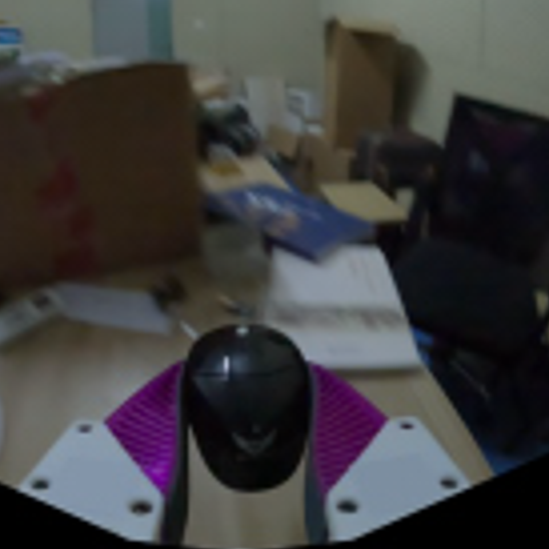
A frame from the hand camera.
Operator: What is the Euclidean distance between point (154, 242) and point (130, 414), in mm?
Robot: roughly 458 mm
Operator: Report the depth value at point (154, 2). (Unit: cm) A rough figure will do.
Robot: 259 cm.
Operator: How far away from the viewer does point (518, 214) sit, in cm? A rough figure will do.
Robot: Approximately 101 cm.
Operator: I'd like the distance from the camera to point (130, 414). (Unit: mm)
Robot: Its depth is about 110 mm.
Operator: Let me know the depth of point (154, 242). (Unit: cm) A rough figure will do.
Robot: 53 cm, roughly.
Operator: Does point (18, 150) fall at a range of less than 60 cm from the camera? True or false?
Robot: True.
